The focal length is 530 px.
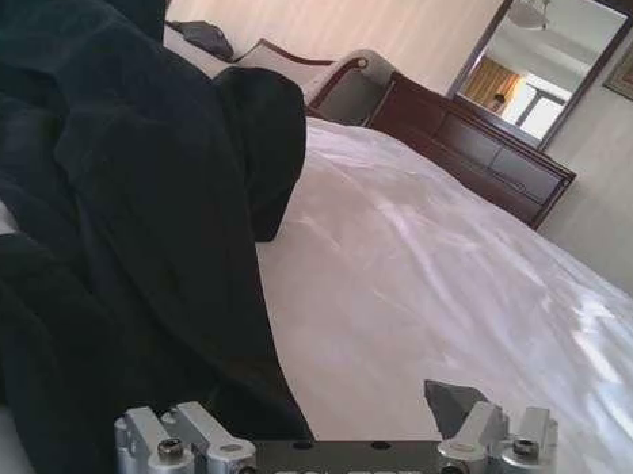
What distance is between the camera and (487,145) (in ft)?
9.613

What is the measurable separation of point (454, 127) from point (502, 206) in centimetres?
50.5

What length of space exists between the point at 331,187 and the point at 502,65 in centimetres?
304.9

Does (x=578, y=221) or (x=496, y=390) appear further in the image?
(x=578, y=221)

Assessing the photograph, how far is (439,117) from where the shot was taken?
3019 mm

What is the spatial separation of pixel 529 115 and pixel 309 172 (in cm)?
300.2

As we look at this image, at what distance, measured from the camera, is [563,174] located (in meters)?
2.792

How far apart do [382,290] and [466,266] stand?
0.609 feet

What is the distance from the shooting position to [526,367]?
18.30 inches

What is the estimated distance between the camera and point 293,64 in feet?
12.246

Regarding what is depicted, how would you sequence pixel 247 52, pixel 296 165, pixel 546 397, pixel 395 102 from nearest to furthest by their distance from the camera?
pixel 296 165, pixel 546 397, pixel 395 102, pixel 247 52

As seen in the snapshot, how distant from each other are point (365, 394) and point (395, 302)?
0.137m

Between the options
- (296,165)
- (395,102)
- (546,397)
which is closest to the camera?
(296,165)

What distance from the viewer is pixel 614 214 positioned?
3102 mm

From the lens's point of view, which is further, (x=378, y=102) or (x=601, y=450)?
(x=378, y=102)

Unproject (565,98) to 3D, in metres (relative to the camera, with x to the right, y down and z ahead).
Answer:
(1.433, -0.796, 3.139)

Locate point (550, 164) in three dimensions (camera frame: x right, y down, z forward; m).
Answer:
(1.217, -0.374, 2.814)

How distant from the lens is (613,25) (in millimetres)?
3018

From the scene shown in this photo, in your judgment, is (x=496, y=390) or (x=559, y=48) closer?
(x=496, y=390)

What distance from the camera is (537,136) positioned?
3.211 metres

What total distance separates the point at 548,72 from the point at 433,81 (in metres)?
0.673

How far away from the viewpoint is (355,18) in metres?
3.639

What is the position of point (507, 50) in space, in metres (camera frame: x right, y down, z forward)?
(1.130, -1.101, 3.244)
